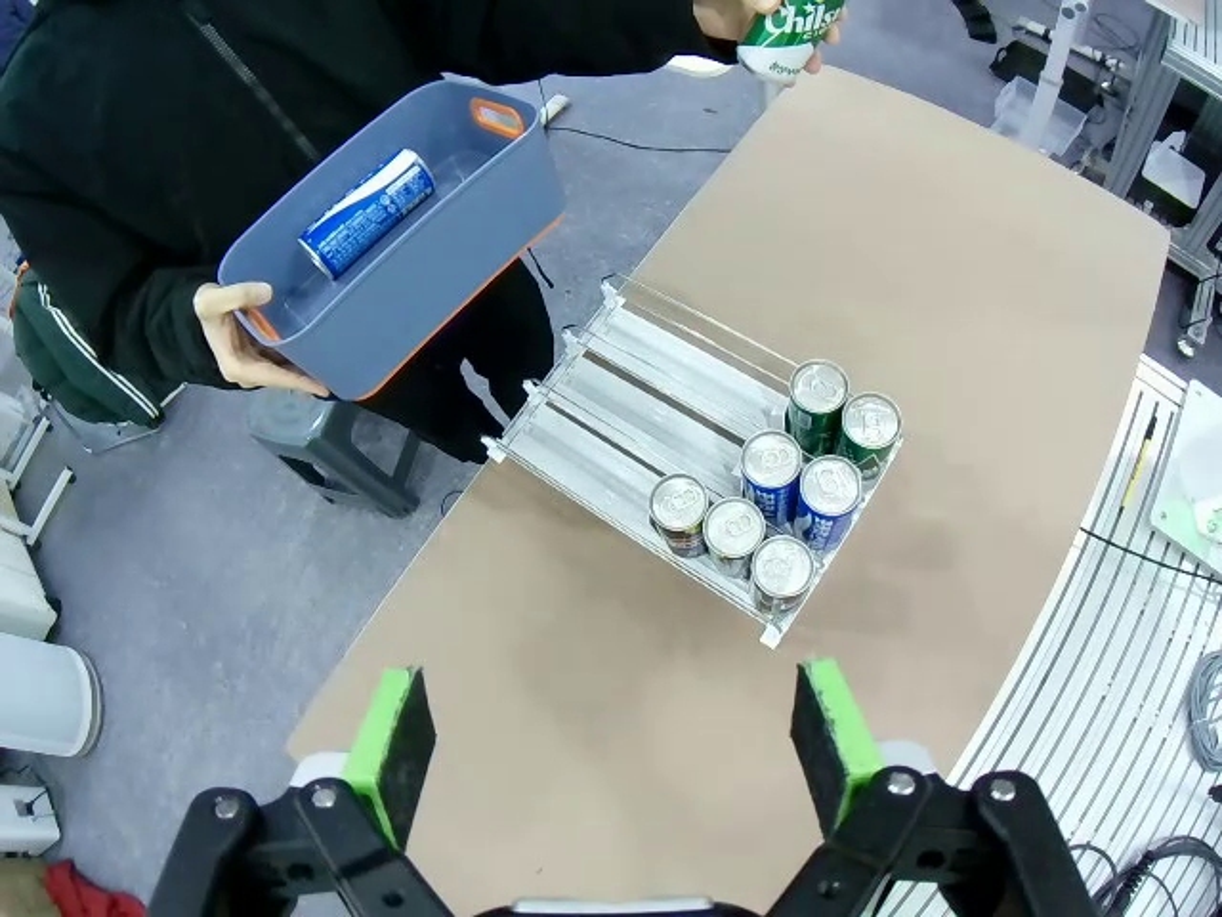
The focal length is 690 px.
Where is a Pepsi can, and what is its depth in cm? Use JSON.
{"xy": [829, 491], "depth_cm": 53.8}
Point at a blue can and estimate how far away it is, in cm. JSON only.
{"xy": [396, 186], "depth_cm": 57.6}
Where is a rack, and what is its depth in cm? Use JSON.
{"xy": [655, 392], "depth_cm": 75.4}
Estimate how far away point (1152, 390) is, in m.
0.75
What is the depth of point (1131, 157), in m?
1.30
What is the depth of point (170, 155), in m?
0.52
